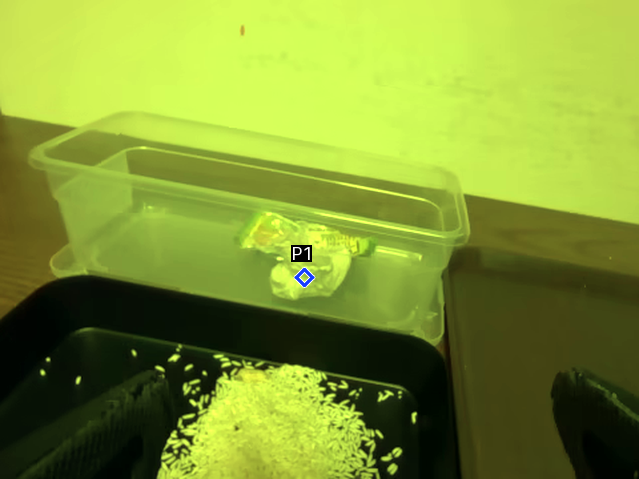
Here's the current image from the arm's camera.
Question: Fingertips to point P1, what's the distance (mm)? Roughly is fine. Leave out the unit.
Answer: 243

